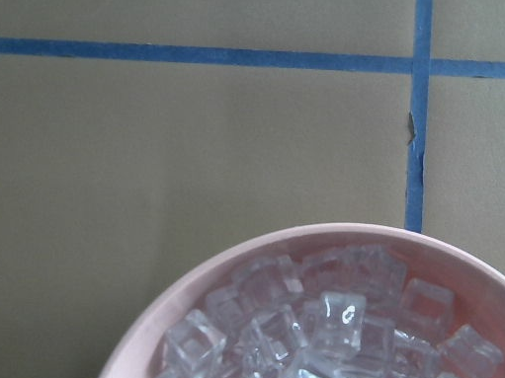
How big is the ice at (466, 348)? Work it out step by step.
Physical span ≈ 2.5 cm
Opposite edges: (453, 335), (491, 374)
Apparent span = √((491 − 453)² + (374 − 335)²) = 54 px
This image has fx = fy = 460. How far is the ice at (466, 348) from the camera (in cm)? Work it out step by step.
Depth = focal length × physical span ÷ apparent span = 460 × 2.5 ÷ 54 = 21.3 cm
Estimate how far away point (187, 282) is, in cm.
17.1
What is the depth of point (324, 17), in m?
0.276
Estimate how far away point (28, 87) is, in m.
0.275
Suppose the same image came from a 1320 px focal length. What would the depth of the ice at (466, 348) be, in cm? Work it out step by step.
Depth = focal length × physical span ÷ apparent span = 1320 × 2.5 ÷ 54 = 61.1 cm
